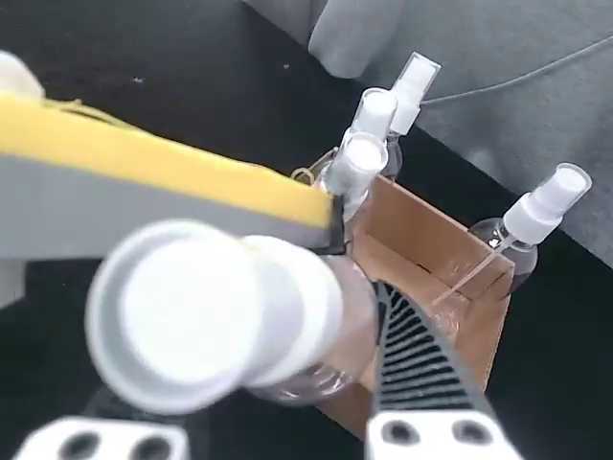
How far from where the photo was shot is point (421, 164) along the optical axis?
1.397ft

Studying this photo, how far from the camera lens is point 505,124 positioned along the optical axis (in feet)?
1.405

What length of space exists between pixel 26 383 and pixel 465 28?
41.9cm

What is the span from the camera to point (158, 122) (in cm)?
36.3

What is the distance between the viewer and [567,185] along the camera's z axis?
8.36 inches

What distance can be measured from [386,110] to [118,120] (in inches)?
9.44

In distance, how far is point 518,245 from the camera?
0.239 m

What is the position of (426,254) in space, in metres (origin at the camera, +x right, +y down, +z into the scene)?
(0.094, 0.021, 0.325)

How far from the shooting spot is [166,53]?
42.9 cm

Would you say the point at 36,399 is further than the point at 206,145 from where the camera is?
No

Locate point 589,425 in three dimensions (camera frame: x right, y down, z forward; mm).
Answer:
(189, 131, 284)

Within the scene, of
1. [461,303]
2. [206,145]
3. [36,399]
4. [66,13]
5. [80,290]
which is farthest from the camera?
[66,13]

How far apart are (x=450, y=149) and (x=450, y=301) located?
201mm

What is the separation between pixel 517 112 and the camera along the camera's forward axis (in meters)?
0.416

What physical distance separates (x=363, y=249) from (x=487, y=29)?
0.746ft

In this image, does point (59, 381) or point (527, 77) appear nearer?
point (59, 381)

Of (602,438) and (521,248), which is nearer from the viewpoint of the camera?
(521,248)

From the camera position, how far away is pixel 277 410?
9.42 inches

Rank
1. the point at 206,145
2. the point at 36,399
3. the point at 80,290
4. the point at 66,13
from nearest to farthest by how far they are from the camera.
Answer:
the point at 36,399 < the point at 80,290 < the point at 206,145 < the point at 66,13

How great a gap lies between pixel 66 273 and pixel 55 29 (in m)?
0.275

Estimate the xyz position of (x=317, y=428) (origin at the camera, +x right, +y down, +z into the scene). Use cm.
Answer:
(0.9, 11.1, 23.9)

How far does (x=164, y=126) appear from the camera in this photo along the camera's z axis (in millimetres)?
360

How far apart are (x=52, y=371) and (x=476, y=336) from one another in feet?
0.792
